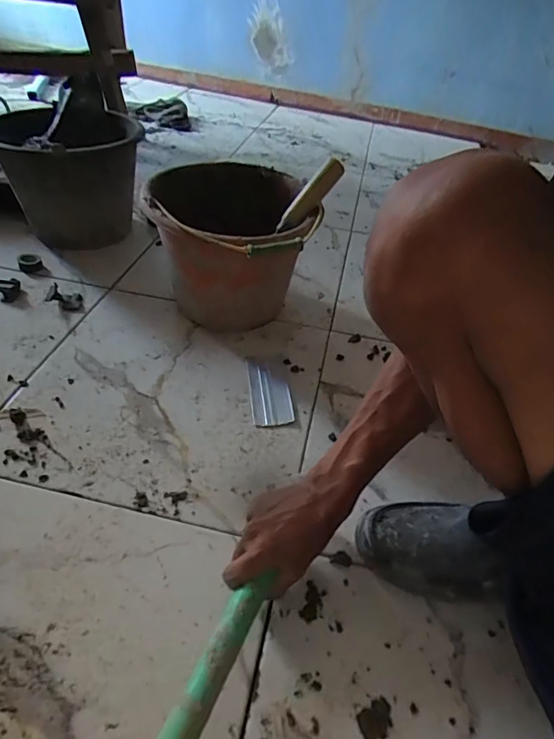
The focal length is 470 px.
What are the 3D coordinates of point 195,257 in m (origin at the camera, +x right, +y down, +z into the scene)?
(-0.114, -0.157, 0.654)

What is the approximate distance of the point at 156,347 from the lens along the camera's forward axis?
28.30 inches

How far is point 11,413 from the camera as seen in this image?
0.59 m

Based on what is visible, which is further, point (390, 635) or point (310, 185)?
point (310, 185)

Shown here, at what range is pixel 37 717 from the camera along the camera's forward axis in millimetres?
374

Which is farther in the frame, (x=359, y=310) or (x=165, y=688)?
(x=359, y=310)

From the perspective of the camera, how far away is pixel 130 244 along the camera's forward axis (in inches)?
37.83

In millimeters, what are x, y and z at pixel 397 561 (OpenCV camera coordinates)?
(117, 186, 454)

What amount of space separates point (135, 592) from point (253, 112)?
1793 millimetres

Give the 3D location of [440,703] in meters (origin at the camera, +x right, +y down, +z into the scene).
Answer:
(0.142, 0.292, 0.407)

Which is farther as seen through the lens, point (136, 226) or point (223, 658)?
point (136, 226)

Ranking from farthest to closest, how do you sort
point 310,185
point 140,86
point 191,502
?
point 140,86, point 310,185, point 191,502

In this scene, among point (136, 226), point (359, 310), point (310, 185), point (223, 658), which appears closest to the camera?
point (223, 658)

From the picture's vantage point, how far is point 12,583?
44.7cm

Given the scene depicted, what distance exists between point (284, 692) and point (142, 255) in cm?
77.3

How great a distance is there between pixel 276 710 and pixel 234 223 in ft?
2.23

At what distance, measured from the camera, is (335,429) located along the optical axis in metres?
0.63

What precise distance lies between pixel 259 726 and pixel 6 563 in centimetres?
28.1

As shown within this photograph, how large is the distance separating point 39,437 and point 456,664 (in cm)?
51.6

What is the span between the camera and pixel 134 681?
0.40m

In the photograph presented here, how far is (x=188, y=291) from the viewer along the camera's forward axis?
0.70 m

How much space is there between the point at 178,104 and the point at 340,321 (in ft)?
4.03

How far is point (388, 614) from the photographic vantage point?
45.9 cm
